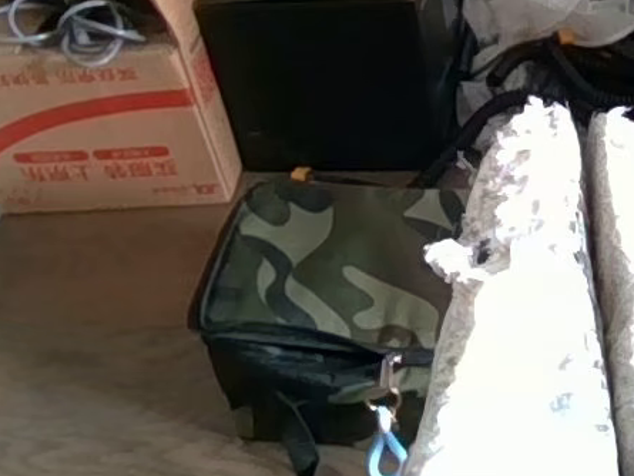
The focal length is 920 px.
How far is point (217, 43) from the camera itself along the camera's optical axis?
1.107 meters

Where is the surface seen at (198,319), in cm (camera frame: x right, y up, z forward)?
(-9.7, -7.0, 82.9)

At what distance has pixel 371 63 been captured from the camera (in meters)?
1.077

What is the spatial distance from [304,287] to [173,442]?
247mm

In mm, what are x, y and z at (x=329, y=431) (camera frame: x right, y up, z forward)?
(15, -176, 860)

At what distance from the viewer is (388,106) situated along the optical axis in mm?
1119

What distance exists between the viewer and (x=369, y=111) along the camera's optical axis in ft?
3.717

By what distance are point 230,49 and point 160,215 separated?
0.247 meters

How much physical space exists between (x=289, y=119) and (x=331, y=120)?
5.3 cm

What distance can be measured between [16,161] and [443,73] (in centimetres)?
54.0

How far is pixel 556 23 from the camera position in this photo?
1.175 m

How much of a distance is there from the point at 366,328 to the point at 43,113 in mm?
556

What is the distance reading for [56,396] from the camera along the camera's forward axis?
3.442 feet

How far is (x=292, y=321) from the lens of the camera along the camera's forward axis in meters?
0.808

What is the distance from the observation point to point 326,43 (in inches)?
42.17

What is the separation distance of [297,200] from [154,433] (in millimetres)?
282

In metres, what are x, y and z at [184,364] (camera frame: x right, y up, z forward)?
(-0.136, -0.135, 1.040)

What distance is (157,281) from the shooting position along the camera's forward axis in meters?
1.144
